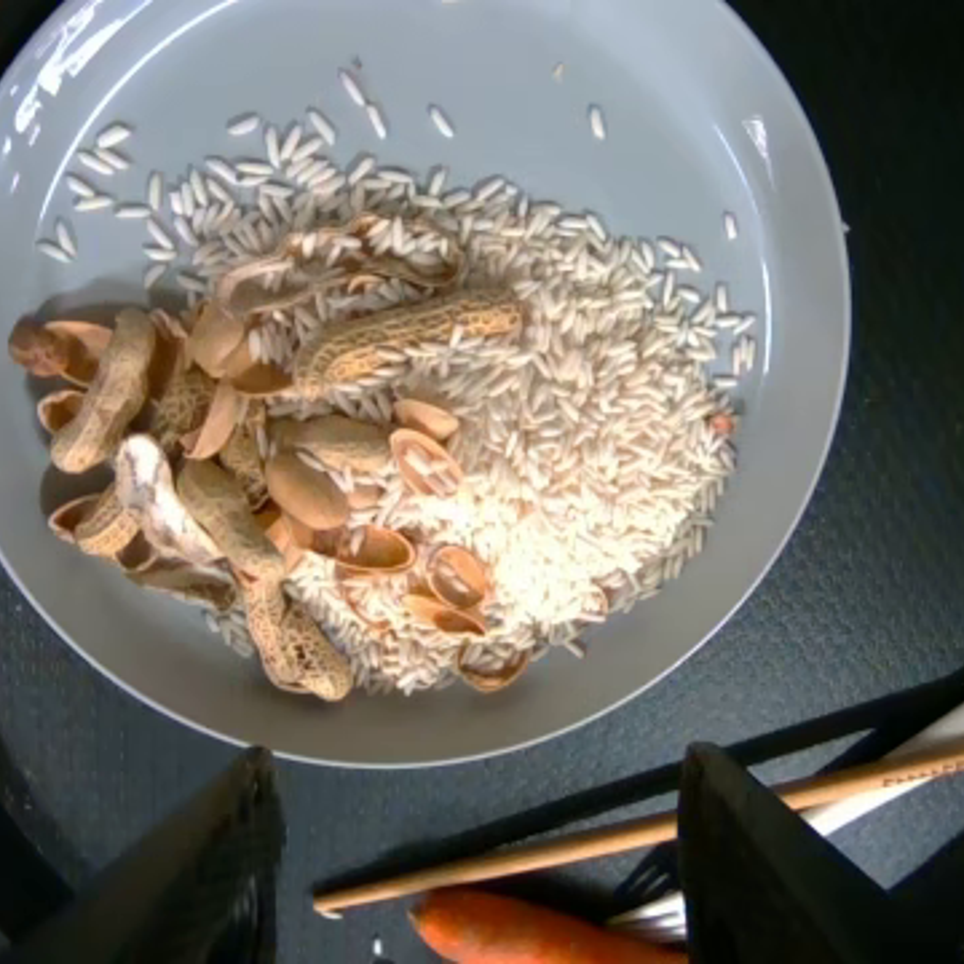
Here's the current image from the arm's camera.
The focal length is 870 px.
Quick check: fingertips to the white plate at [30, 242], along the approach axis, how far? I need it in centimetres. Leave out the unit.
10.1
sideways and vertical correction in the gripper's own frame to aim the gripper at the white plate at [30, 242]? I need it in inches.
left by 3.5, up by 1.6
